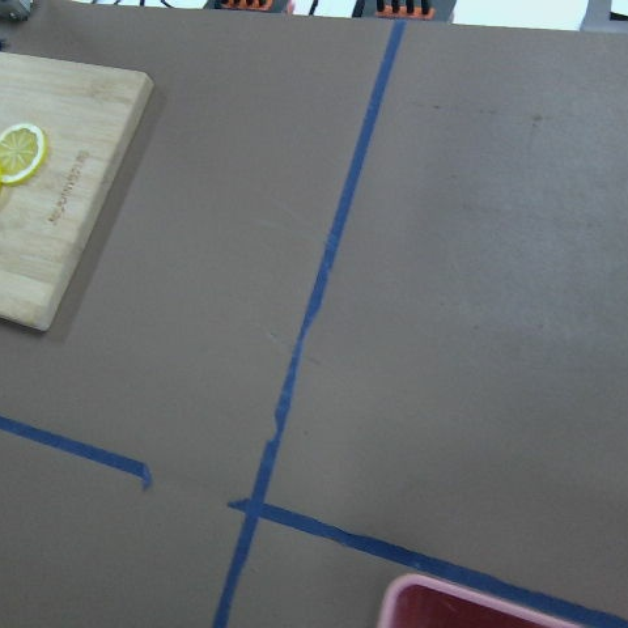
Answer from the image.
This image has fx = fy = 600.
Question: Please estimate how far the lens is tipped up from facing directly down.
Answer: 22°.

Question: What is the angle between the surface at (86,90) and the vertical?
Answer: 89°.

